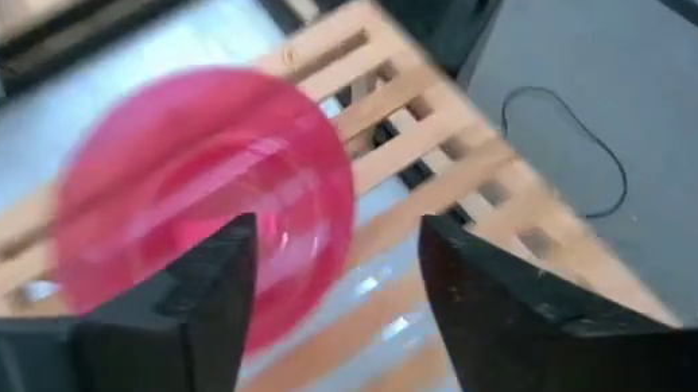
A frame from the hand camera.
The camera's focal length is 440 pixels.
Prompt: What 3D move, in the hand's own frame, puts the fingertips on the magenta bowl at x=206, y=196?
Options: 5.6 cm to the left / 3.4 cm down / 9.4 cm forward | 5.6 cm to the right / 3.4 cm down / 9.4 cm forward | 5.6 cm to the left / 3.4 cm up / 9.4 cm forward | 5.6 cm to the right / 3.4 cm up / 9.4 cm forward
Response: 5.6 cm to the left / 3.4 cm down / 9.4 cm forward

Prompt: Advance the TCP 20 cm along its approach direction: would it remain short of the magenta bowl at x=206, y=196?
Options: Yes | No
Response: No

